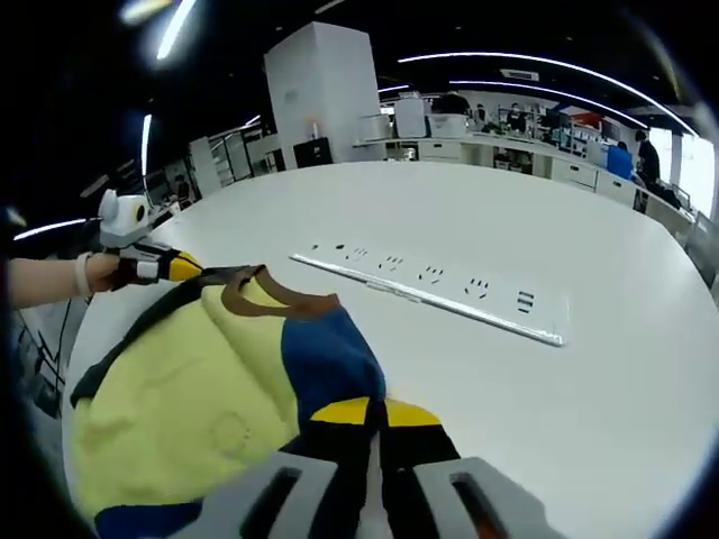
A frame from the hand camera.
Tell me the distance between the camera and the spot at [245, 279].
around 227 mm
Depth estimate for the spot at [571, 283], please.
around 165 mm
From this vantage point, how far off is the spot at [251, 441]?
around 102 mm
